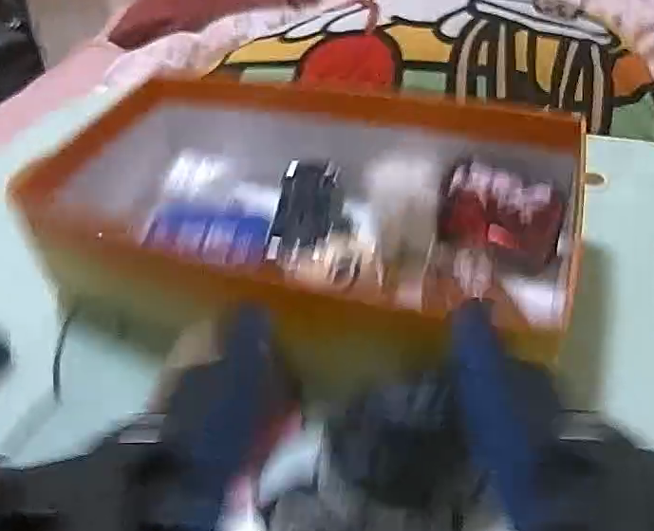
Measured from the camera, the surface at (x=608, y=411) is 20.9 cm away.
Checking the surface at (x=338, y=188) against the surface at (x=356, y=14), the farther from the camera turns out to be the surface at (x=356, y=14).
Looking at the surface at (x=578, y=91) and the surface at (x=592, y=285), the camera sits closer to the surface at (x=592, y=285).
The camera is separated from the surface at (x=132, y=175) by 31.1 cm.
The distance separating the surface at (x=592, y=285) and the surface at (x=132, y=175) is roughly 24.7 cm.
